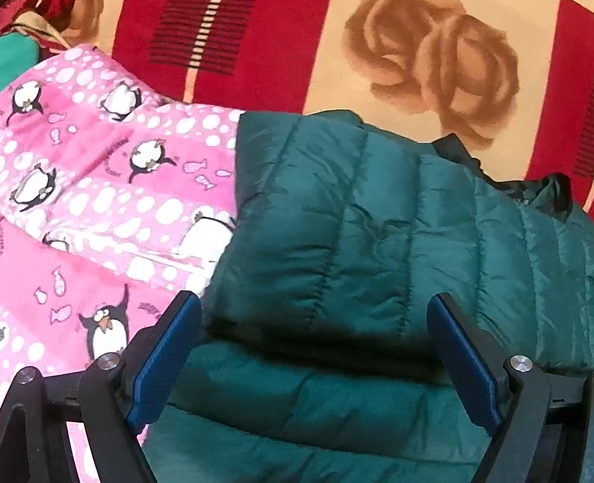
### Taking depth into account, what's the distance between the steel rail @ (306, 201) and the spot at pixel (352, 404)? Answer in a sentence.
This image doesn't seem to have a steel rail in it.

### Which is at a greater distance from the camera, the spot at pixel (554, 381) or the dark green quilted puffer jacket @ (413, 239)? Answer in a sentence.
As for the spot at pixel (554, 381) and the dark green quilted puffer jacket @ (413, 239), the farther away is the dark green quilted puffer jacket @ (413, 239).

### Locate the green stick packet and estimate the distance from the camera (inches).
I can't answer that: there isn't a green stick packet in the photo.

